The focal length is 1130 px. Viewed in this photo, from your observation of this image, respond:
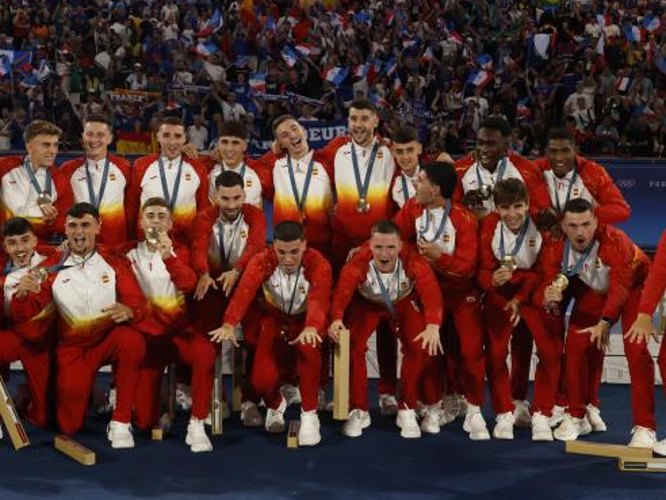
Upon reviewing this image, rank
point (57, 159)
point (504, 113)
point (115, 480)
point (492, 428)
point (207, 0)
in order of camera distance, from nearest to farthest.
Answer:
point (115, 480), point (492, 428), point (57, 159), point (504, 113), point (207, 0)

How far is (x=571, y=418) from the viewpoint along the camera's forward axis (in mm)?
7609

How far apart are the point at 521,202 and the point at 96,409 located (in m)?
3.30

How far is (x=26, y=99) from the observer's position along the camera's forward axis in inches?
716

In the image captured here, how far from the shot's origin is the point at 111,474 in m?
6.53

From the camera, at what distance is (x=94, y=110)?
1654 centimetres

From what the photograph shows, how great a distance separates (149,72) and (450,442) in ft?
43.0

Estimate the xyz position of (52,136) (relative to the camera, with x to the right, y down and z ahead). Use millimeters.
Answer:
(-2017, -817, 8050)

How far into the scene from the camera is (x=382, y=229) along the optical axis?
24.2 ft

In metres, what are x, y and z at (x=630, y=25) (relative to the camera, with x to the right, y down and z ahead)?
(5.31, -4.03, 20.46)

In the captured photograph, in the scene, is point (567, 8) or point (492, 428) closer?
point (492, 428)

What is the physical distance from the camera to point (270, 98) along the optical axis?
696 inches

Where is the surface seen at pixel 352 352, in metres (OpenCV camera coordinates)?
(0.13, 0.70, 7.71)

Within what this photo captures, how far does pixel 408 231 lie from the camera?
791cm

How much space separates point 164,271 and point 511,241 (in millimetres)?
2335

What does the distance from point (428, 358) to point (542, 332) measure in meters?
0.77

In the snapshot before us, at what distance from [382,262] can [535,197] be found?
1406 mm

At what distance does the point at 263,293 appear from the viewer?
7700 millimetres

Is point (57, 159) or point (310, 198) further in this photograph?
point (57, 159)

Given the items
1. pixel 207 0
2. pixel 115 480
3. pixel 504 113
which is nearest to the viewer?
pixel 115 480

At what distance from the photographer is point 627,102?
691 inches

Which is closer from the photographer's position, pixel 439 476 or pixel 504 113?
pixel 439 476

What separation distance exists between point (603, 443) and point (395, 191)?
2333 mm
